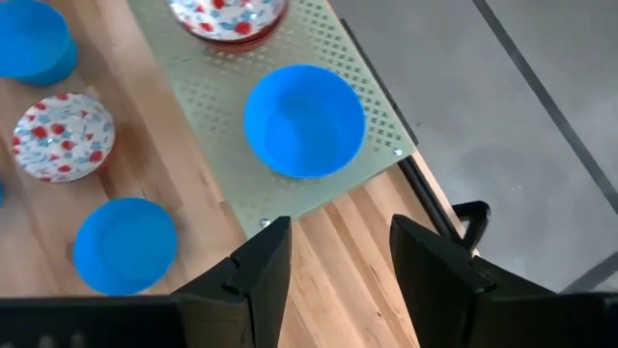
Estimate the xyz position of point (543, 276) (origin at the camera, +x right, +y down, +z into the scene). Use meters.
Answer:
(1.058, 0.472, 1.423)

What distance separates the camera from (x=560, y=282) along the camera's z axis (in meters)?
1.430

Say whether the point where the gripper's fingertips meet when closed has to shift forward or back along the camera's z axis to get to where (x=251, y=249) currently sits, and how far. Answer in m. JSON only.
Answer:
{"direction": "back", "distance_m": 0.032}

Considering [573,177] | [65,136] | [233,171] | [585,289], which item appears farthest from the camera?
[573,177]

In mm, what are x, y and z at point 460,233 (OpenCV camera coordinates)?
(226, 91, 481)

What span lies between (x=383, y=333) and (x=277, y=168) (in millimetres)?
311

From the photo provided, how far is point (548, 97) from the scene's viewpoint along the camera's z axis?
165.0 centimetres

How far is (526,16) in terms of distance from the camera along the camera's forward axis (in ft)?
5.746

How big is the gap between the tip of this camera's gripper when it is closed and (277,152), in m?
0.243

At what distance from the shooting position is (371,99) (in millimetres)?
375

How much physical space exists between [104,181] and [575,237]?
6.252ft

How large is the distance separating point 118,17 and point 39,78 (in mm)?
152

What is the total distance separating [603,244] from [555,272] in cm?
31.0

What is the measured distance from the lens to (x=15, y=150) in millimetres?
383

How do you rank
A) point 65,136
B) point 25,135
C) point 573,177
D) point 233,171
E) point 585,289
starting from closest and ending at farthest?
point 233,171
point 25,135
point 65,136
point 585,289
point 573,177

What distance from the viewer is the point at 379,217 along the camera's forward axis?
0.486 m

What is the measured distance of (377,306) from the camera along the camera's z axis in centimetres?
45.7

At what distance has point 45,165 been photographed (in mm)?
405

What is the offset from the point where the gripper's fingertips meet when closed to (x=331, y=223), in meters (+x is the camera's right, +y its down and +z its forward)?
(0.017, 0.056, 0.365)

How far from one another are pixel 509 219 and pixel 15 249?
5.536 feet

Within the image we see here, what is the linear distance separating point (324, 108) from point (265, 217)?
0.137 m

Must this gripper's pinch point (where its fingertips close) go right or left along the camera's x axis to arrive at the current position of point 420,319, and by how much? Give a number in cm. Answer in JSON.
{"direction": "right", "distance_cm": 1.8}

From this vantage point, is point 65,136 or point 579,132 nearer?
point 65,136

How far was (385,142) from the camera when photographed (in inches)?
14.41

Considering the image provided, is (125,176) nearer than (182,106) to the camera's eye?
No

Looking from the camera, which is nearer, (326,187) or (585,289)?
(326,187)

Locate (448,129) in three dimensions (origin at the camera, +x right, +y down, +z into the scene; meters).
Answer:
(0.658, -0.221, 1.517)
